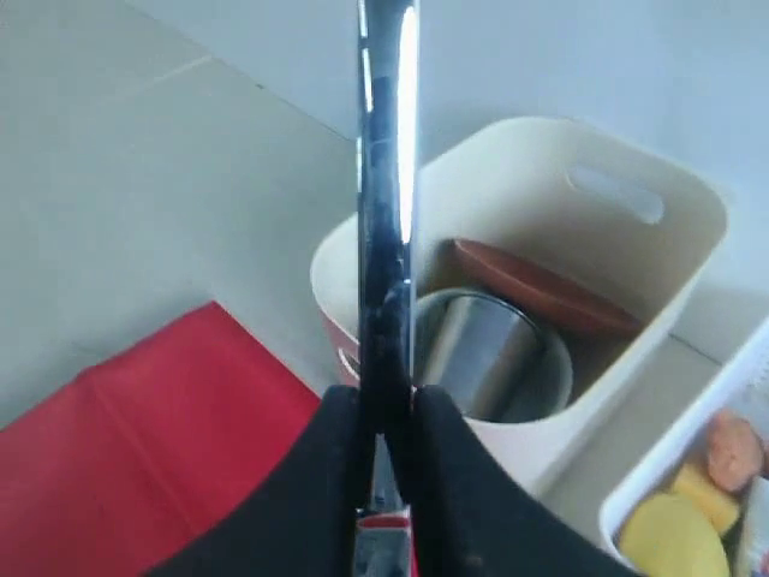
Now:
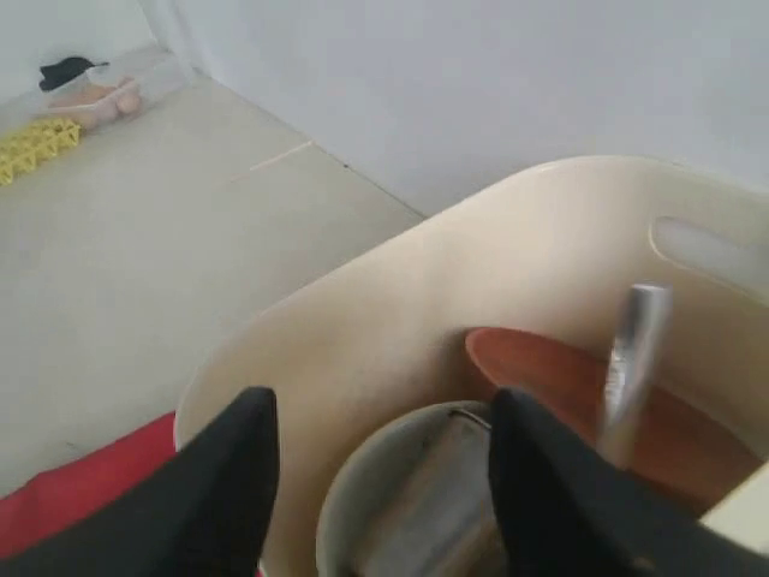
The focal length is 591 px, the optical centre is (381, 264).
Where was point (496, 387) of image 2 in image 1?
[498, 272]
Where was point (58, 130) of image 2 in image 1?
out of view
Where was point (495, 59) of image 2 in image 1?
[463, 34]
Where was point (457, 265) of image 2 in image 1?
[450, 191]
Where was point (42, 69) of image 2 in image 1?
out of view
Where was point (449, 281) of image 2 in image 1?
[444, 203]
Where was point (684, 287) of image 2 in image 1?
[588, 208]
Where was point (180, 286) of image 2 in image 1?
[130, 203]
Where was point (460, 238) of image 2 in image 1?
[455, 173]
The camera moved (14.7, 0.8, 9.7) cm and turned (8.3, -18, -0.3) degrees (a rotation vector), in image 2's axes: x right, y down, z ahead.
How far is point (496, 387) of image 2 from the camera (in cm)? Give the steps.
Match in image 1: (498, 272)
Lens distortion: small
With the camera's turn undone = (498, 272) rotated by (-8.3, 18, 0.3) degrees = (715, 367)
Shift in x = 715 - 496 = 219 px
Pixels from centre = 715 - 381 = 334 px
Depth = (focal length × move right - pixels from centre × move ahead) / shift = (591 × 14.7 - 334 × 9.7) / 219 = (8687.7 - 3239.8) / 219 = 5447.9 / 219 = 24.9 cm
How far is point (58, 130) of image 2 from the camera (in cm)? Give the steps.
Match in image 1: out of view, so can't triangulate
Depth by eye ≈ 115.2 cm
